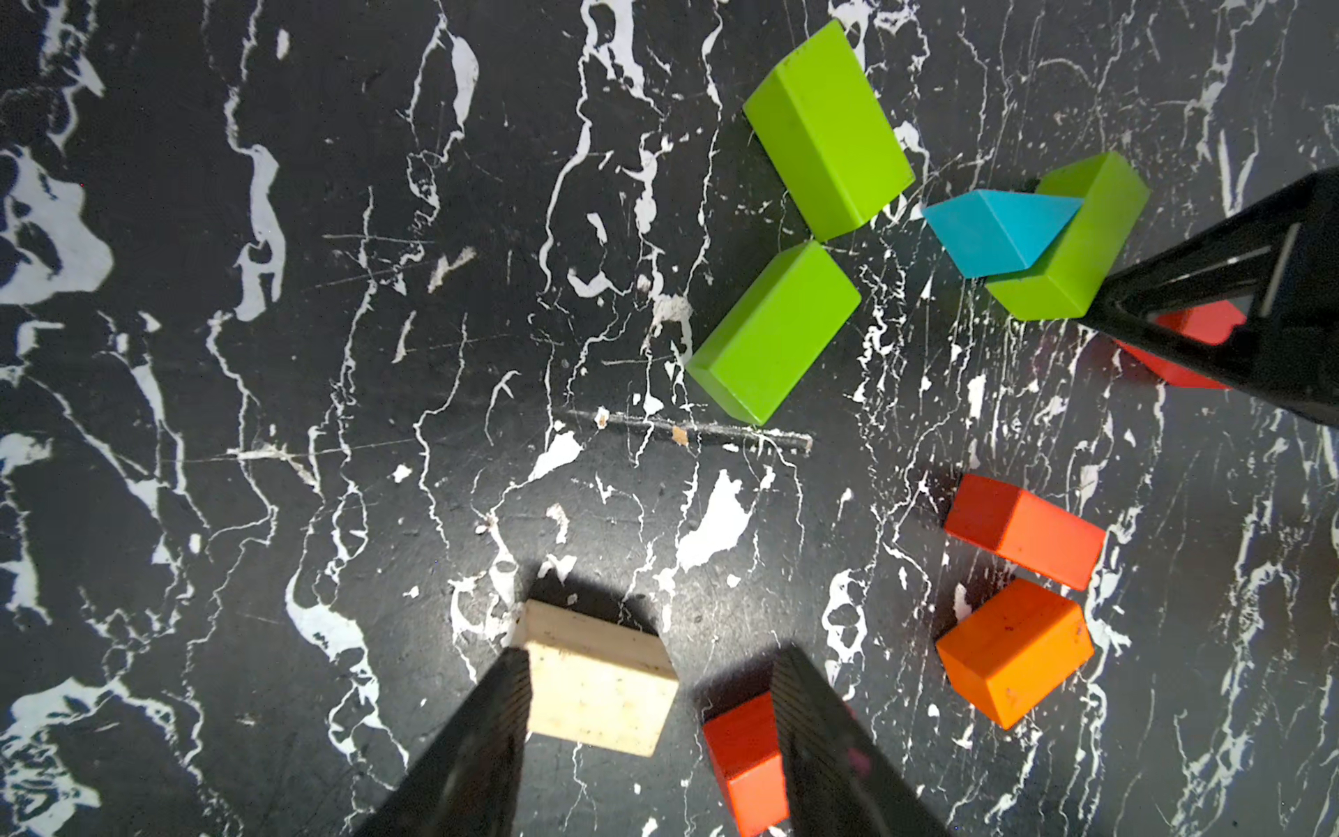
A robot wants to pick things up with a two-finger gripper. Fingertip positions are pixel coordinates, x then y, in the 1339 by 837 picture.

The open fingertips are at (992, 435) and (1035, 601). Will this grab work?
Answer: No

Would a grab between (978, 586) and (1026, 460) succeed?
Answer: Yes

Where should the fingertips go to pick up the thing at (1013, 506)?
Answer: [[985, 575], [1026, 474]]

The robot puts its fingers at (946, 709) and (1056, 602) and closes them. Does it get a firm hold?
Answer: Yes

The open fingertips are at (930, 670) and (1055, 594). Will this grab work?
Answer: Yes

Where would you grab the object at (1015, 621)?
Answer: [[941, 626], [964, 716]]

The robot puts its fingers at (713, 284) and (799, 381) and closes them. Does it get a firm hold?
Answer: Yes

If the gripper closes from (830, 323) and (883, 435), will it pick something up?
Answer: No

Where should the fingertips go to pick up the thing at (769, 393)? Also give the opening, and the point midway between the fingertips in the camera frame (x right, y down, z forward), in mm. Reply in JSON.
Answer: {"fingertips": [[723, 252], [821, 370]], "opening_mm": 62, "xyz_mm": [47, -37, 188]}

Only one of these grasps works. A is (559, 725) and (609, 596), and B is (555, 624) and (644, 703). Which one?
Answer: A

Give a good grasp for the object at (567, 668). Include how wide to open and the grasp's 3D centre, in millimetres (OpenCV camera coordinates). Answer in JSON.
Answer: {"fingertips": [[555, 716], [591, 598]], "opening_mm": 46, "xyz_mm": [-33, 90, 183]}

